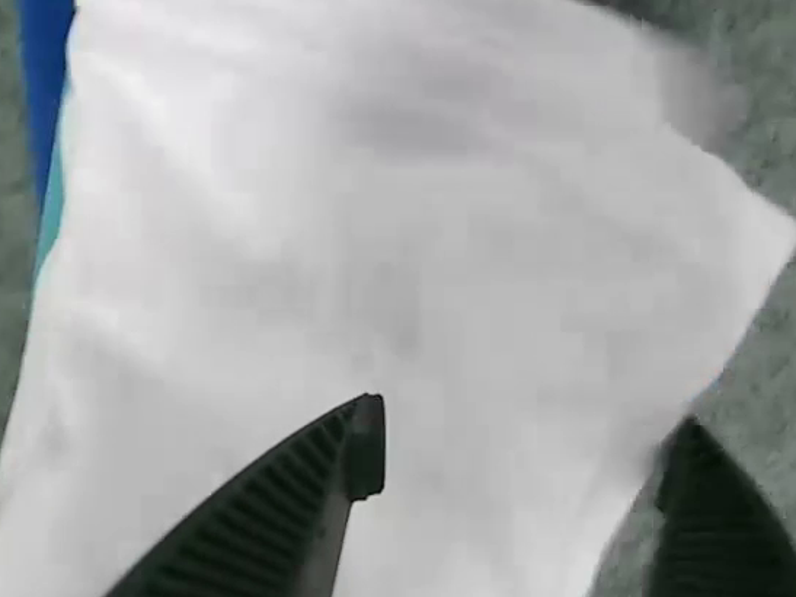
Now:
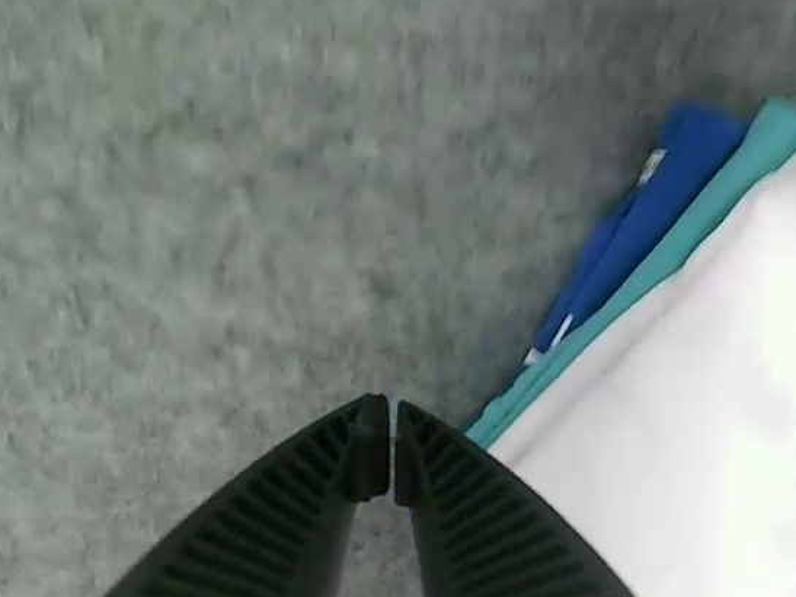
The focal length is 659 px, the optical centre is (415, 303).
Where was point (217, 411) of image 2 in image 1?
out of view
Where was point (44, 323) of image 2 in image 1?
out of view
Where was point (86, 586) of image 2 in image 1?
out of view
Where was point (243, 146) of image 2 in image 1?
out of view
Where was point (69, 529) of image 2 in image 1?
out of view
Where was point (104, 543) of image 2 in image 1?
out of view
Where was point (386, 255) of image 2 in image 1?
out of view
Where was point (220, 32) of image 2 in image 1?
out of view
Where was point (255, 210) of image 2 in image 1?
out of view
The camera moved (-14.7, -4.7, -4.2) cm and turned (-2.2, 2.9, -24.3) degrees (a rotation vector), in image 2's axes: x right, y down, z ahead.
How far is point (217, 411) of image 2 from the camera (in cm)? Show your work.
Match in image 1: out of view, so can't triangulate
Depth by eye ≈ 23.8 cm
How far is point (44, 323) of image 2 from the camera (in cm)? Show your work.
Match in image 1: out of view, so can't triangulate
Depth by eye ≈ 22.8 cm
